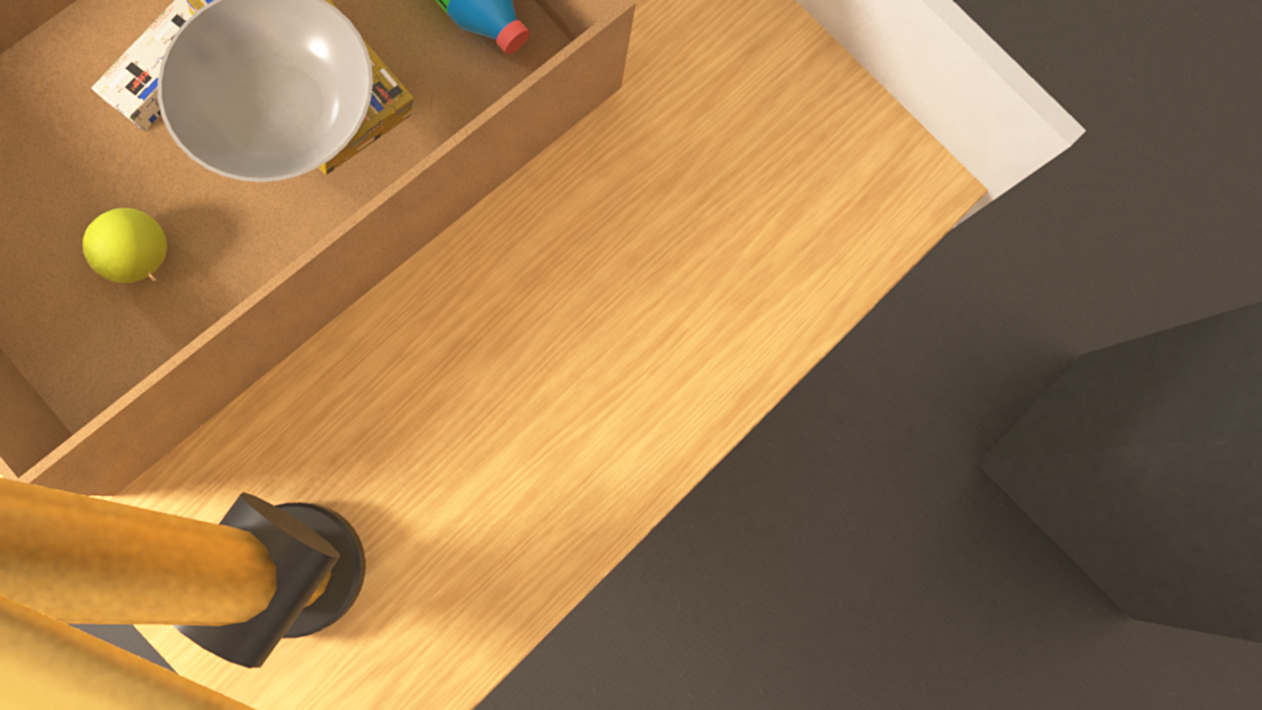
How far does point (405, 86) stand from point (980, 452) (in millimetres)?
1093

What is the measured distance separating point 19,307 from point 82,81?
0.718 feet

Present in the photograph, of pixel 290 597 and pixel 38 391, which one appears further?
pixel 38 391

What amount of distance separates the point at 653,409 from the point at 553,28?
38.6cm

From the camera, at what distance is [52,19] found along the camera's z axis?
3.173 feet

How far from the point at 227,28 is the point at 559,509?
0.50 meters

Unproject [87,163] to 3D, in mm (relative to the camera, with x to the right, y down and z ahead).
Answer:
(-502, -177, 949)

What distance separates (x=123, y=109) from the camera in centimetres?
92.3

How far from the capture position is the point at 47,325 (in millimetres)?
924

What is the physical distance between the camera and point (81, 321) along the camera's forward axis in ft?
3.04

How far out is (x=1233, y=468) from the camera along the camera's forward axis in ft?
3.50

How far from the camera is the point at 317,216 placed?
0.96 m

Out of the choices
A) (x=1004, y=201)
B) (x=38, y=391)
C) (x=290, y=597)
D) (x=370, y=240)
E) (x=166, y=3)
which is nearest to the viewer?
(x=290, y=597)

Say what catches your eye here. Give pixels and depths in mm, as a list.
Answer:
- bowl (264, 87): 856 mm

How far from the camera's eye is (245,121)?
2.786 feet

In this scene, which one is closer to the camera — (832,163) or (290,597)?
(290,597)

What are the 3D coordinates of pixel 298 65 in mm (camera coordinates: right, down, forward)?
(-279, -243, 861)

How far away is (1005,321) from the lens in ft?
5.49
